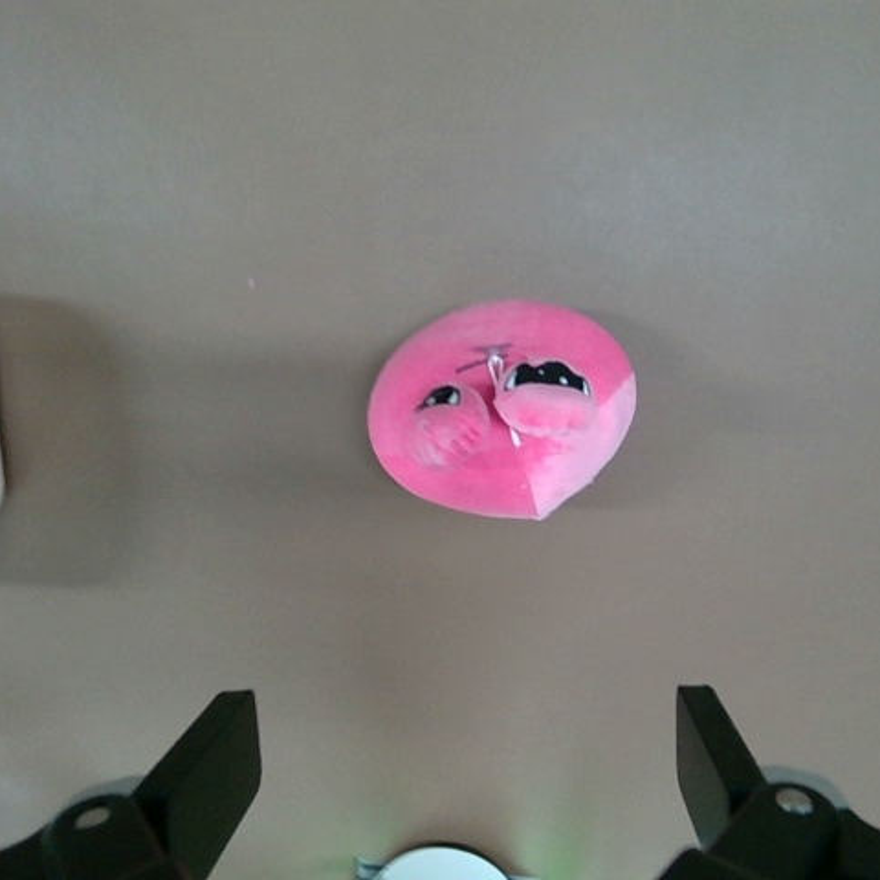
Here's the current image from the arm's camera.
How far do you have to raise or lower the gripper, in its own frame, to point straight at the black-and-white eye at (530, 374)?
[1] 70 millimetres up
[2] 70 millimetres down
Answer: 1
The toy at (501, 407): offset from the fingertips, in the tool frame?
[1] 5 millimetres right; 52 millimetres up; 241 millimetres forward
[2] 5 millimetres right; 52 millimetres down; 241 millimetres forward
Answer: 1
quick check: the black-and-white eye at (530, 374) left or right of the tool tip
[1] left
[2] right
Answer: 2
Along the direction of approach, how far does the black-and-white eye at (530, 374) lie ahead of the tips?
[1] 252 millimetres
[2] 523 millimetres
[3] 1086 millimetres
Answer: 1
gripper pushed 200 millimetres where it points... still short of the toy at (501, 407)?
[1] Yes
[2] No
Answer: 1
